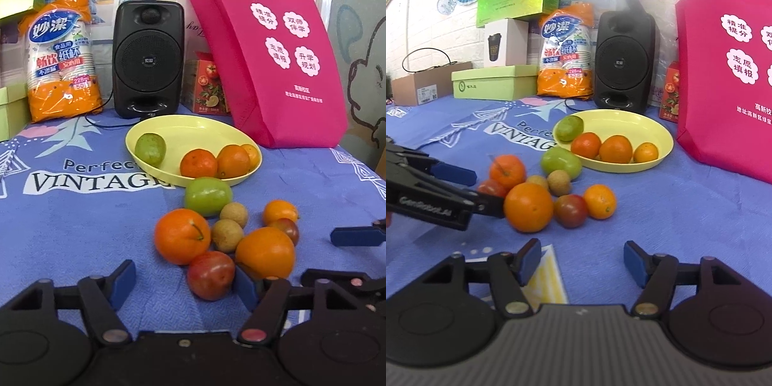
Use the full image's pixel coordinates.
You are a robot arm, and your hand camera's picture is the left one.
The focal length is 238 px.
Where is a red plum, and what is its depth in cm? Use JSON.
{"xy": [210, 274], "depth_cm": 13.7}
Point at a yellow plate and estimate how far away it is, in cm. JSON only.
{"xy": [194, 133], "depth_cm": 36.6}
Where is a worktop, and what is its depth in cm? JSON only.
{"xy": [48, 228], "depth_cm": 18.0}
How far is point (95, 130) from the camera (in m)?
0.338
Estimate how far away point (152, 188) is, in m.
0.247
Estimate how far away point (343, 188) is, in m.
0.302
